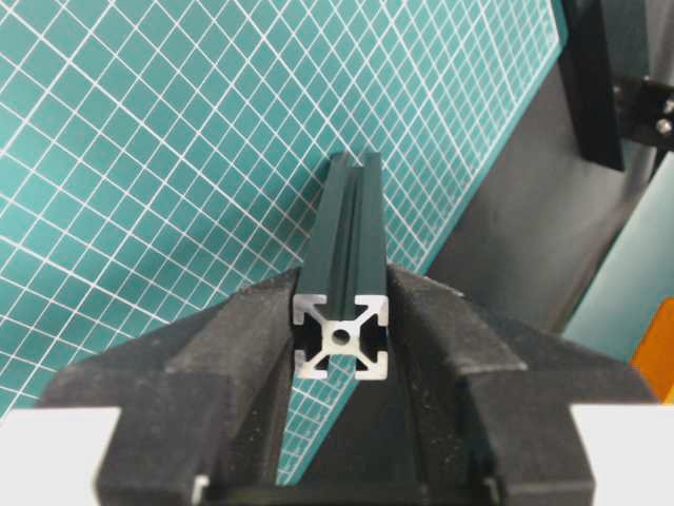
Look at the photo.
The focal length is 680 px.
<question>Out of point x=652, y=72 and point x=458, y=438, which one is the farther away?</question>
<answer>point x=652, y=72</answer>
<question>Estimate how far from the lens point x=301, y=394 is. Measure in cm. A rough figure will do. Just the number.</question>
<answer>32</answer>
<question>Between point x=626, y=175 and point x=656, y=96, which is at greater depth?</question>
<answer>point x=626, y=175</answer>
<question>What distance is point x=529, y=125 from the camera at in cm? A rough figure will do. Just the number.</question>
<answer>38</answer>
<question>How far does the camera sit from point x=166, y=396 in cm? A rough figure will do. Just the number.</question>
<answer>8</answer>
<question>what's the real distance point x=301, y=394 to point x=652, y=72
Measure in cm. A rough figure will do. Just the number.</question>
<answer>35</answer>
